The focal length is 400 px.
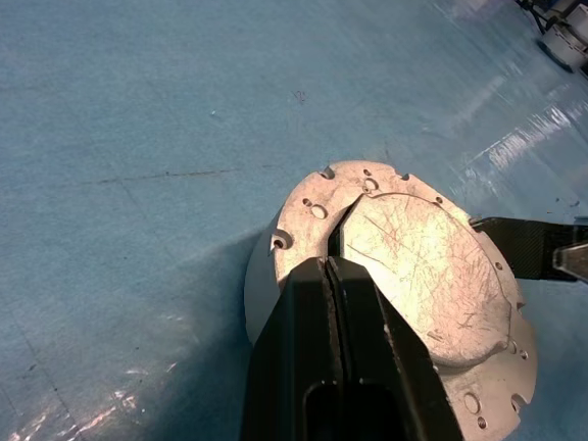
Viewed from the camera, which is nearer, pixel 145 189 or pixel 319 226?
pixel 319 226

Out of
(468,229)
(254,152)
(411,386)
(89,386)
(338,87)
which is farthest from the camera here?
(338,87)

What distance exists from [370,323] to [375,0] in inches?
16.75

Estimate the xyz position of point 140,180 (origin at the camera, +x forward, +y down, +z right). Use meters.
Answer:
(0.153, -0.016, -0.059)

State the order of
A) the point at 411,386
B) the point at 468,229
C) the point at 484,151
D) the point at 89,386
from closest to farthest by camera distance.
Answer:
1. the point at 411,386
2. the point at 89,386
3. the point at 468,229
4. the point at 484,151

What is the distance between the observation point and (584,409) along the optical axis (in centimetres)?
22.7

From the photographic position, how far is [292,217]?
0.389 feet

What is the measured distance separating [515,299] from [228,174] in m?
0.121

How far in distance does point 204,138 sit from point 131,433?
0.121 meters

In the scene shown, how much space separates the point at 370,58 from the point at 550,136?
0.958 ft

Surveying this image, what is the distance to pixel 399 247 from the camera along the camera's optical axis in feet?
0.399

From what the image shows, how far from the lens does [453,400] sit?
11.0 centimetres

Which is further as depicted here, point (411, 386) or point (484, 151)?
point (484, 151)

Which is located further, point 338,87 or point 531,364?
point 338,87

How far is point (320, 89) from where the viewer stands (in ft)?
0.851

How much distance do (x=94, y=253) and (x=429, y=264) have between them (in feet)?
0.347

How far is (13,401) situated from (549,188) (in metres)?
0.433

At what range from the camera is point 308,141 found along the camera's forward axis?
0.222 meters

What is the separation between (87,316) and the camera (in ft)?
0.388

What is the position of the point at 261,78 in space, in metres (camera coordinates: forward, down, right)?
(0.232, -0.083, -0.019)

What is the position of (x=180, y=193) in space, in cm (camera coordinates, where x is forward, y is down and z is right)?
(16.0, -1.1, -4.5)

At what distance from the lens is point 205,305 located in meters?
0.140

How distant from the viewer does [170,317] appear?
131mm
